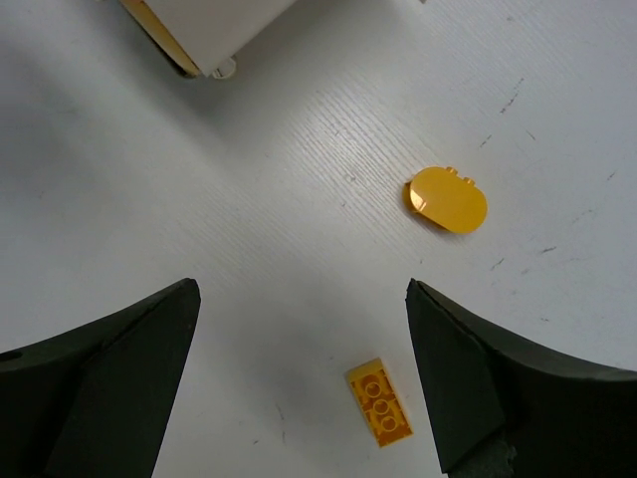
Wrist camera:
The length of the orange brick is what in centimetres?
around 6.9 centimetres
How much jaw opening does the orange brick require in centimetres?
Around 3.2 centimetres across.
